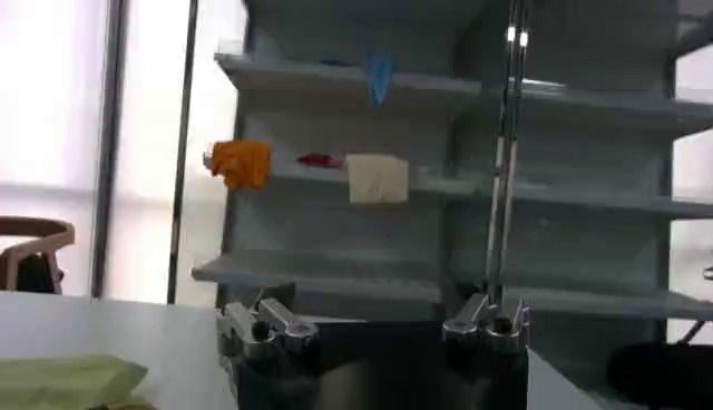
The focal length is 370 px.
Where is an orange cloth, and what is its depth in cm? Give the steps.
Pixel: (241, 157)
Endpoints: (211, 164), (270, 164)
Apparent size = 270 - 211 = 59 px
Actual size ≈ 18.8 cm
Distance from the camera = focal length * actual size / apparent size = 370 * 18.8 / 59 = 117.9 cm
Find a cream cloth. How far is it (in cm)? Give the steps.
Pixel: (377, 171)
Endpoints: (349, 178), (408, 178)
Apparent size = 408 - 349 = 59 px
Actual size ≈ 19.0 cm
Distance from the camera = focal length * actual size / apparent size = 370 * 19.0 / 59 = 119.2 cm
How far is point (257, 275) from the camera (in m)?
1.18
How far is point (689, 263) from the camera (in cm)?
163.4
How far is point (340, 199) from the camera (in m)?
1.55
